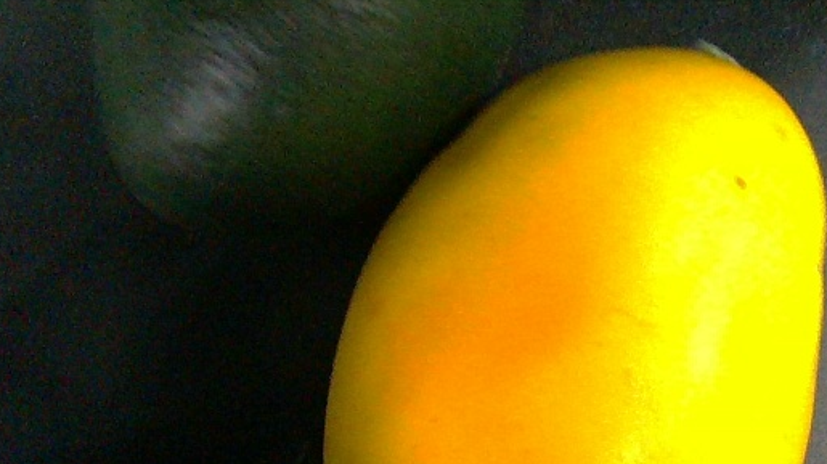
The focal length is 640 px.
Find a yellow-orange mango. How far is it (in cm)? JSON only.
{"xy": [574, 382], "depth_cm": 6.7}
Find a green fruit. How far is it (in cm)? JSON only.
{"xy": [293, 61], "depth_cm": 7.9}
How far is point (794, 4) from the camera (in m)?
0.119
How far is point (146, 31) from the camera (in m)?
0.081
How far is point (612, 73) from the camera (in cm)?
7.7
